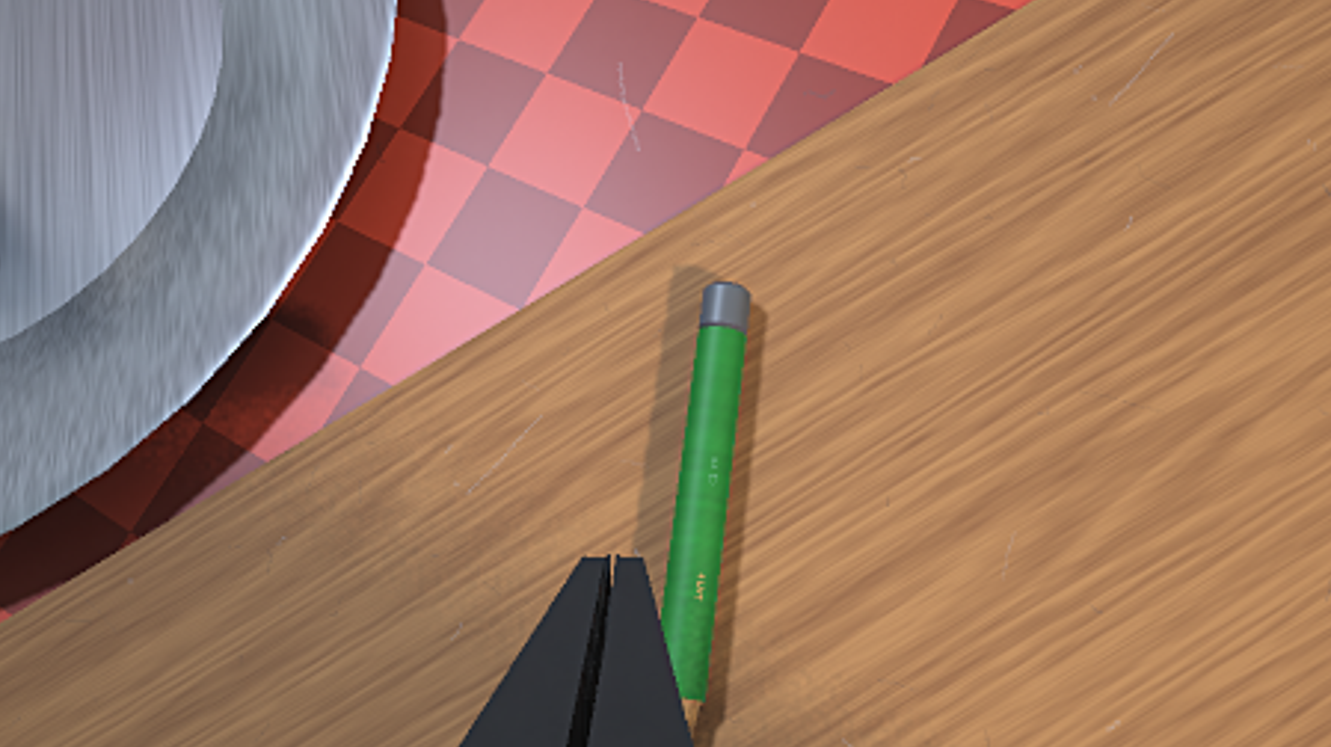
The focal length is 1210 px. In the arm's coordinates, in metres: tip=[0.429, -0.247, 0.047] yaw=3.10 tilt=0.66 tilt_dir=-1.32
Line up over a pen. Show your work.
Pen: at (704, 490)
Spot straight below the gripper: (717, 651)
Gap right in the picture ≈ 0.000 m
Gap up in the picture ≈ 0.027 m
Picture right, in the arm's axes = (cos(yaw), sin(yaw)) = (cos(3.10), sin(3.10)) = (-0.999, 0.042)
Picture up, in the arm's axes = (-sin(yaw), cos(yaw)) = (-0.042, -0.999)
Move = gap right × picture right + gap up × picture up = 0.000 × (-0.999, 0.042) + 0.027 × (-0.042, -0.999) = (-0.001, -0.027) m
Goal = tip + move = (0.429, -0.247) + (-0.001, -0.027) = (0.428, -0.274) m
Length of the move = √((-0.001)² + (-0.027)²) = 0.027 m
Lined up to begin with (within 0.02 m)? 0.027 ≥ 0.02, so no
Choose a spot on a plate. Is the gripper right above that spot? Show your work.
Plate: at (60, 120)
Spot straight below the gripper: (717, 651)
Gap right in the picture ≈ -0.168 m
Gap up in the picture ≈ 0.128 m
Picture right, in the arm's axes = (cos(yaw), sin(yaw)) = (cos(3.10), sin(3.10)) = (-0.999, 0.042)
Picture up, in the arm's axes = (-sin(yaw), cos(yaw)) = (-0.042, -0.999)
Move = gap right × picture right + gap up × picture up = -0.168 × (-0.999, 0.042) + 0.128 × (-0.042, -0.999) = (0.162, -0.135) m
Goal = tip + move = (0.429, -0.247) + (0.162, -0.135) = (0.591, -0.382) m
Length of the move = √(0.162² + (-0.135)²) = 0.211 m
Lined up (within 0.02 m)? 0.211 ≥ 0.02, so no
